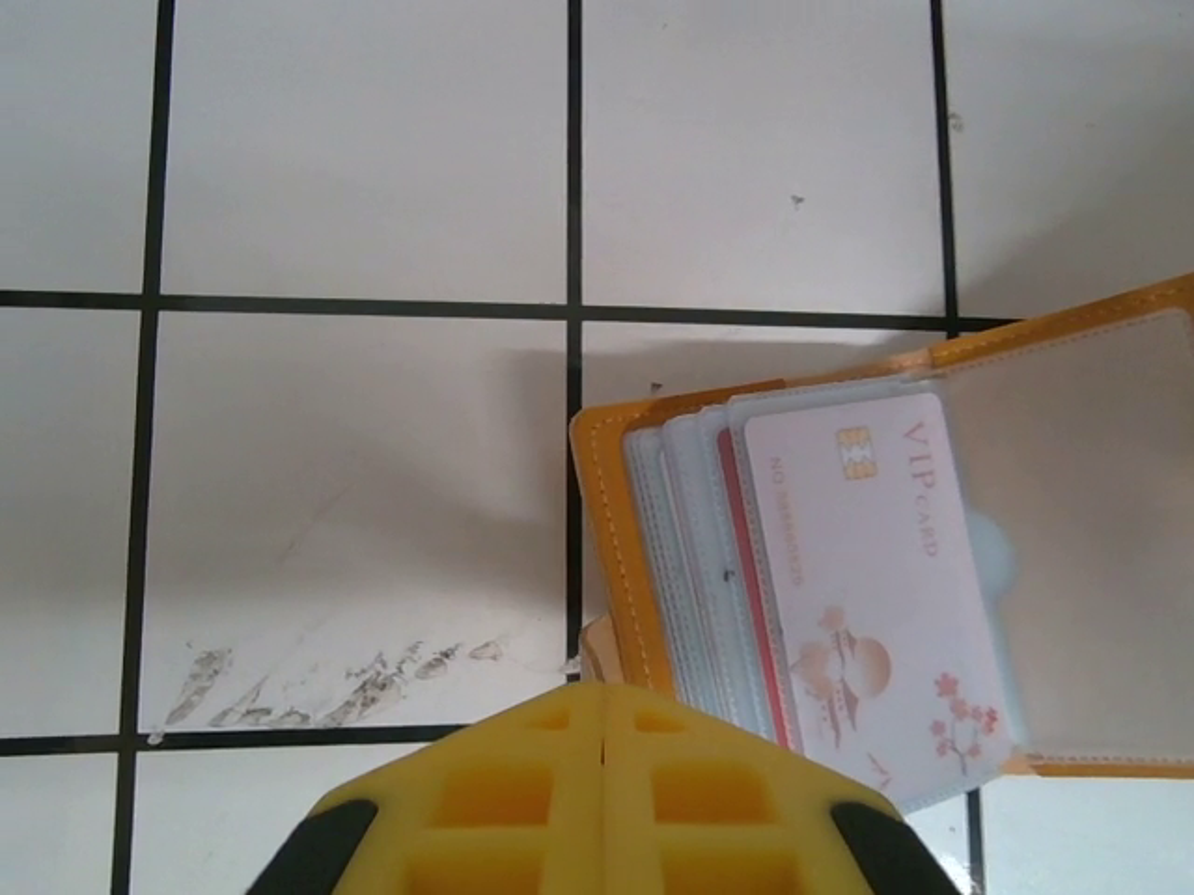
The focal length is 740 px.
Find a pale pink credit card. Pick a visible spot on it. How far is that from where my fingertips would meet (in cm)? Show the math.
Where the fingertips would meet: at (604, 720), depth ≈ 9.4 cm
Pale pink credit card: at (892, 670), depth ≈ 16.2 cm
Forward = object depth - fingertip depth = 16.2 - 9.4 = 6.8 cm
Right of the fingertips ≈ 6.5 cm
Down from the fingertips ≈ 1.4 cm
Straight-line distance = sqrt(forward^2 + right^2 + down^2) = sqrt(6.8^2 + 6.5^2 + 1.4^2) = 9.5 cm
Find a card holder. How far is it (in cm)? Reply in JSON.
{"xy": [1071, 401], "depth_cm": 15.8}
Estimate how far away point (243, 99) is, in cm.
17.8
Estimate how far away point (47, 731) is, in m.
0.161
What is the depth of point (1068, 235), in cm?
19.9
